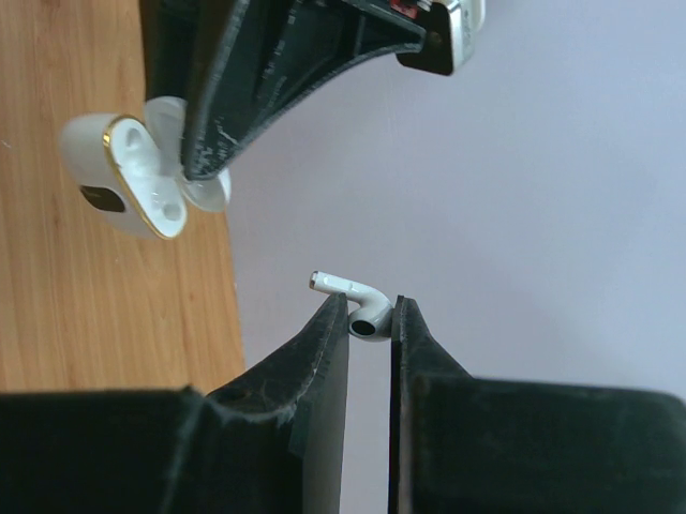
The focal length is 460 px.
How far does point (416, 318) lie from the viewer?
11.8cm

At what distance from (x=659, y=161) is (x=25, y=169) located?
1.994 feet

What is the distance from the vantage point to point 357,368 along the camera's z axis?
591 mm

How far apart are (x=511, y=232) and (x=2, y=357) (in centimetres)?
48.6

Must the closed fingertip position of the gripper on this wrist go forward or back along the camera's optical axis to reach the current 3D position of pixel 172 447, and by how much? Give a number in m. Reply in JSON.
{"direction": "back", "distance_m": 0.115}

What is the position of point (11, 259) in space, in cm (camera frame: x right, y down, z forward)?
(-23.3, 0.2, 34.3)

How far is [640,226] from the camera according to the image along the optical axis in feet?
1.615

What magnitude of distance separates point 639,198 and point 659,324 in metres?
0.145

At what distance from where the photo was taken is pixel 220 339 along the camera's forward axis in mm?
580

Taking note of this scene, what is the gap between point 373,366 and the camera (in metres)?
0.585

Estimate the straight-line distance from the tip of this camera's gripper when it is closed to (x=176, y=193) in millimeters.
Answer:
98

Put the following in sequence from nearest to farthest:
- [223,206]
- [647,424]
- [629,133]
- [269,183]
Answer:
[647,424] → [223,206] → [629,133] → [269,183]

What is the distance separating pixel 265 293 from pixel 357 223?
0.513 ft

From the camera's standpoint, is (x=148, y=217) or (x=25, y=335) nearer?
(x=148, y=217)

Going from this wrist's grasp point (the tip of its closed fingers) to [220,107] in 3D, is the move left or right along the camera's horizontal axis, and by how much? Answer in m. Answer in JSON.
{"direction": "left", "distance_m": 0.051}

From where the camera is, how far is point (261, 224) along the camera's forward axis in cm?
62.5

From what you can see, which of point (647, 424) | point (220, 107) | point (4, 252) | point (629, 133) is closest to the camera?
point (647, 424)

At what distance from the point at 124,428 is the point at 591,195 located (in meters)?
0.568

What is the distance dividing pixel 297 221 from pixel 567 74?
37.5 cm

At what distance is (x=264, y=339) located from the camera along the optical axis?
0.625 meters

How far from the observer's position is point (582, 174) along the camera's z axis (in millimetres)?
509

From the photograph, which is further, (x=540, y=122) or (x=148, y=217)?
(x=540, y=122)

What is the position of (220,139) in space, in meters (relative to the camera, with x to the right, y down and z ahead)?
(-0.046, -0.044, 0.178)

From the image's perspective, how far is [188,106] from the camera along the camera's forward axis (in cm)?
16.7

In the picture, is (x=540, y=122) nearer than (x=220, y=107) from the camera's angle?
No

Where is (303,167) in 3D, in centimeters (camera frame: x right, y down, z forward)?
(-5.0, -11.7, 60.9)

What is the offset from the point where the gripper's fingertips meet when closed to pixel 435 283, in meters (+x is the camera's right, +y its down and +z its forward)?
(0.108, 0.015, 0.412)
